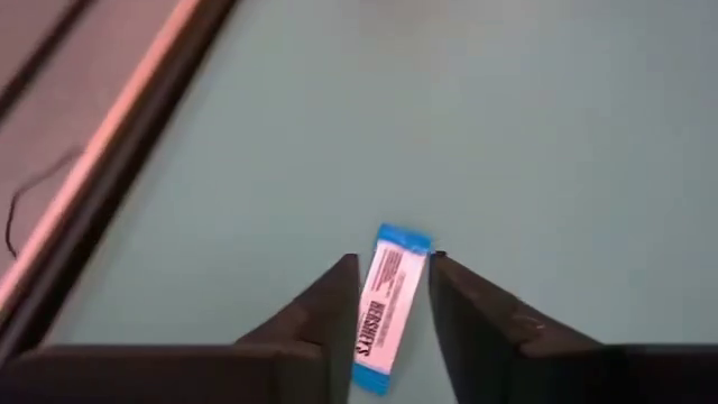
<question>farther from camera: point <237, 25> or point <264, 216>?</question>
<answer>point <237, 25></answer>
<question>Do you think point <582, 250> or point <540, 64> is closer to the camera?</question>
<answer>point <582, 250></answer>
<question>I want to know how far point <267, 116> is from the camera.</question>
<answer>26.0 centimetres</answer>
